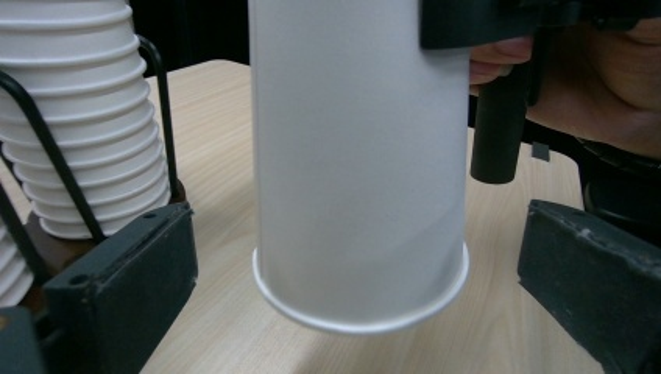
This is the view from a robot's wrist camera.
Along the camera's viewing axis, the point at (306, 236) is 10 cm out.
The point at (421, 80) and the point at (155, 97) differ in depth, and the closer of them is the point at (421, 80).
The actual distance between the point at (544, 262) and the point at (155, 97) is close to 51 cm.
The point at (505, 130) sits 17 cm from the camera.
